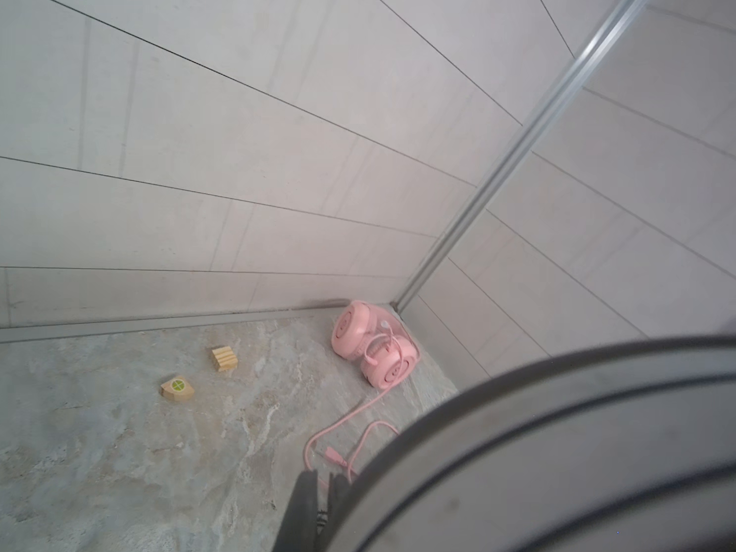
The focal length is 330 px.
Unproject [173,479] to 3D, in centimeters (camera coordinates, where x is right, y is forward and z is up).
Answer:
(-21.2, 32.3, -20.8)

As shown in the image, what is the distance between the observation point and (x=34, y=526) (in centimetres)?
23.4

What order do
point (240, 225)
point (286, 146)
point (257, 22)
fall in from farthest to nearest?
point (240, 225)
point (286, 146)
point (257, 22)

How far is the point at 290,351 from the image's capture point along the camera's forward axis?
1.847 ft

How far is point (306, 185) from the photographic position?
508mm

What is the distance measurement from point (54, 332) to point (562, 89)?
922 mm

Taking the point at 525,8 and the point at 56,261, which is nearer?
the point at 56,261

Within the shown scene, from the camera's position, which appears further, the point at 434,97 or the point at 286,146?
the point at 434,97

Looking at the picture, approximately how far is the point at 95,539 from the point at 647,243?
0.861 meters

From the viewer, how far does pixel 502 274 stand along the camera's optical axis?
0.797 metres

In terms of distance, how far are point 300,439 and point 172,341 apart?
228 mm

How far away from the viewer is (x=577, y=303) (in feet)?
2.331

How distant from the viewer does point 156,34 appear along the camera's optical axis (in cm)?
29.0

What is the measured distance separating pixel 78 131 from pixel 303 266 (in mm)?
386

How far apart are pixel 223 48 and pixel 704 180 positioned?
72.3 cm

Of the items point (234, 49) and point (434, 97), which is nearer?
point (234, 49)

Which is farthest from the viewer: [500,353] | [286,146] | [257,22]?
[500,353]

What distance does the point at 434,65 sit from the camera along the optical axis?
1.683ft

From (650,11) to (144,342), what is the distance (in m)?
0.948

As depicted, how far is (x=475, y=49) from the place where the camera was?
0.542 metres

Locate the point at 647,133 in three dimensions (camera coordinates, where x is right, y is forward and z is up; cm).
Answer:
(46.0, 66.0, 22.1)

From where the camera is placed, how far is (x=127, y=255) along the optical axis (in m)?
0.394

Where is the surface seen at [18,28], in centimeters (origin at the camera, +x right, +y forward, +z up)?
(-27.4, 23.2, 18.2)
